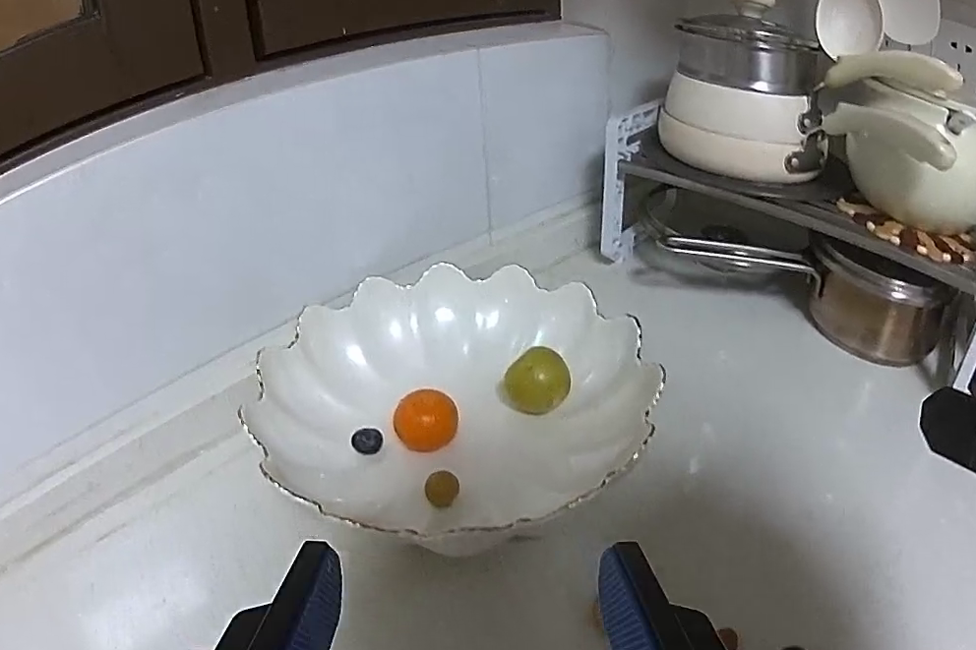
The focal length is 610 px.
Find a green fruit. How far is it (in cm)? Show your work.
Position in the image: (534, 378)
Edges: (512, 407), (562, 357)
Apparent size = sqrt((562 - 512)^2 + (407 - 357)^2) = 71 px
True size ≈ 5.1 cm
Distance = focal length * true size / apparent size = 610 * 5.1 / 71 = 43.8 cm
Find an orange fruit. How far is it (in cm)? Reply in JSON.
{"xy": [425, 418], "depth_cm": 41.6}
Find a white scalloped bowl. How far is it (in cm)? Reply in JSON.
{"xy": [377, 322], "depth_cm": 49.7}
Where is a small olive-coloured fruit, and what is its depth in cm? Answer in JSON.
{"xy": [441, 487], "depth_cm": 38.6}
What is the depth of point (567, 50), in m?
0.529
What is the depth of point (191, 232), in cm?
38.6
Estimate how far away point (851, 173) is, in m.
0.455
